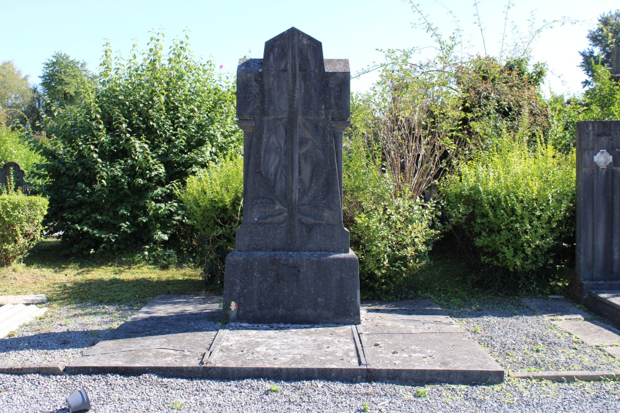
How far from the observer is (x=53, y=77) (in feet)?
113

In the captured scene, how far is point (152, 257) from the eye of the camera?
27.9 feet

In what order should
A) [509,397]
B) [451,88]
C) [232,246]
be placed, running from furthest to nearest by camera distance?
[451,88] → [232,246] → [509,397]

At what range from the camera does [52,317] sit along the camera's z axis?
209 inches

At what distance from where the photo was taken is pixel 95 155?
27.5ft

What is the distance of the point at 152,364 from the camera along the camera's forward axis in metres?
3.56

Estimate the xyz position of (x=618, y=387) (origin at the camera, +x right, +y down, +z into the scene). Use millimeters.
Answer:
(2077, 1223, 3496)

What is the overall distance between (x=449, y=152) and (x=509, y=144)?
34.9 inches

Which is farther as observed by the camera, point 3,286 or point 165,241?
point 165,241

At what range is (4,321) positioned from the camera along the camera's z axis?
5008mm

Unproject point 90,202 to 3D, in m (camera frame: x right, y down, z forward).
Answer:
(-3.66, -0.07, 8.66)

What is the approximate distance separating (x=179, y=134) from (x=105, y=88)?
165 centimetres

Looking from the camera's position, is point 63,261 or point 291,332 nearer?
point 291,332

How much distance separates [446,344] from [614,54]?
383 inches

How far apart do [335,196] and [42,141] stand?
622 cm

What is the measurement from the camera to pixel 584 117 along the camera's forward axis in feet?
27.3

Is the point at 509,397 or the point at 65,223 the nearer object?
the point at 509,397

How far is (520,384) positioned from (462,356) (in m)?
0.42

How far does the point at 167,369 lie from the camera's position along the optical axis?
3516 millimetres

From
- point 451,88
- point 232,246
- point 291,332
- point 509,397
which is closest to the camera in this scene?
point 509,397

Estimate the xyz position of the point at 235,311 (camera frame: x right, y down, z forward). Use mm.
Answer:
(-655, 918, 4551)

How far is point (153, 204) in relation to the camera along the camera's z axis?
834cm

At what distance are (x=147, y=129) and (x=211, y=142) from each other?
1.08m
